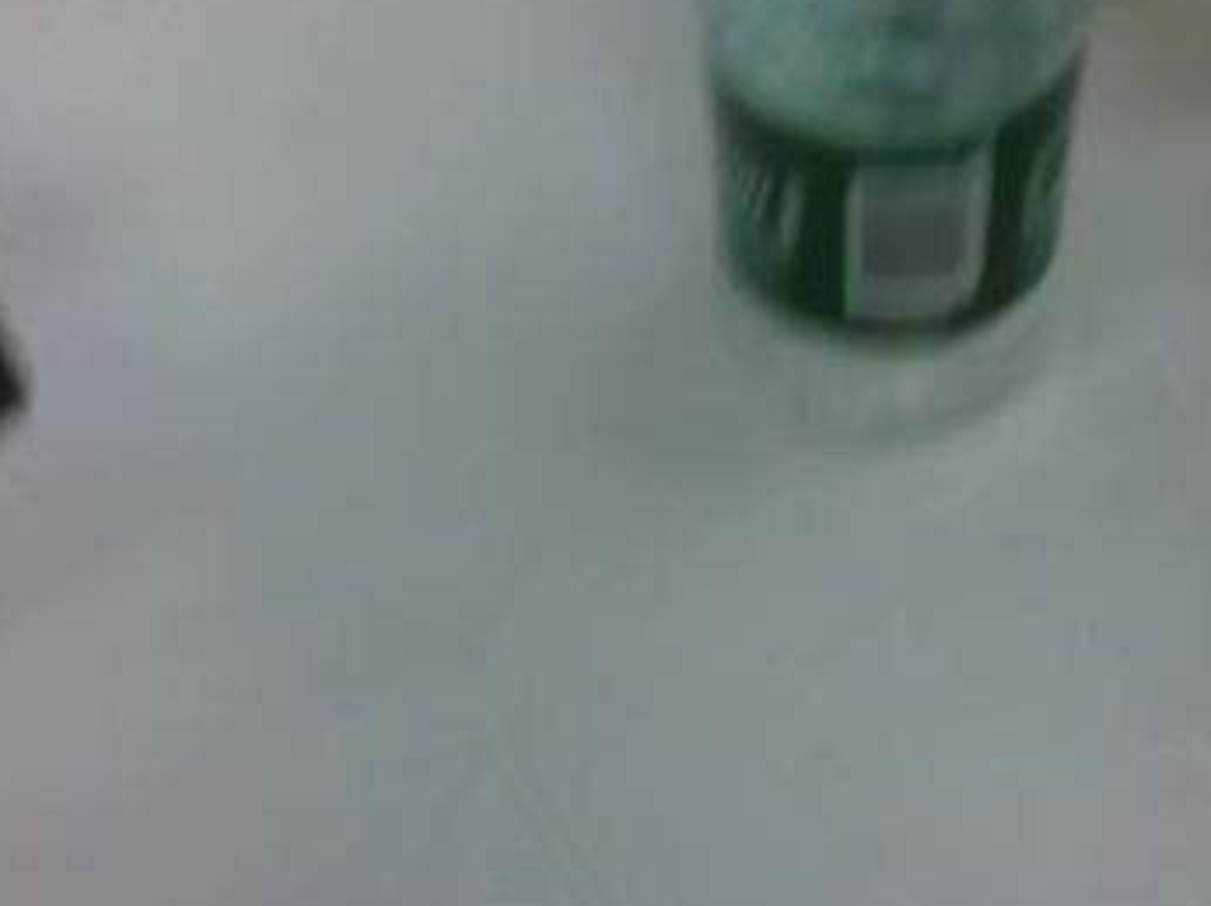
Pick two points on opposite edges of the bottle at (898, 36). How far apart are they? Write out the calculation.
True size ≈ 5.4 cm
Edges: (708, 36), (1083, 36)
Size in pixels = 1083 − 708 = 375 px
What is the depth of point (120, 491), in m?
0.370
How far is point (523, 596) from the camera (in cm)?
35.5
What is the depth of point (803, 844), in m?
0.327
